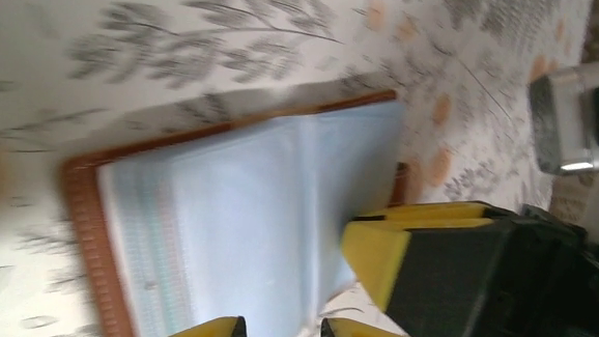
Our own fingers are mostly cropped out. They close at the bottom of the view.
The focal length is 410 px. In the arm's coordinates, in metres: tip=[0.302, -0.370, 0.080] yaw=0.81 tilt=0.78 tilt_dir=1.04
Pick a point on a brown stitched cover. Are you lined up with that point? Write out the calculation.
Brown stitched cover: at (79, 169)
Spot straight below the gripper: (166, 259)
Error right in the image ≈ -0.020 m
Error up in the image ≈ 0.034 m
Image right, in the arm's axes = (cos(yaw), sin(yaw)) = (cos(0.81), sin(0.81)) = (0.689, 0.724)
Image up, in the arm's axes = (-sin(yaw), cos(yaw)) = (-0.724, 0.689)
Move = error right × image right + error up × image up = -0.020 × (0.689, 0.724) + 0.034 × (-0.724, 0.689) = (-0.038, 0.009) m
Target = tip + move = (0.302, -0.370) + (-0.038, 0.009) = (0.264, -0.361) m
Length of the move = √((-0.038)² + 0.009²) = 0.039 m
Lined up (within 0.02 m)? 0.039 ≥ 0.02, so no
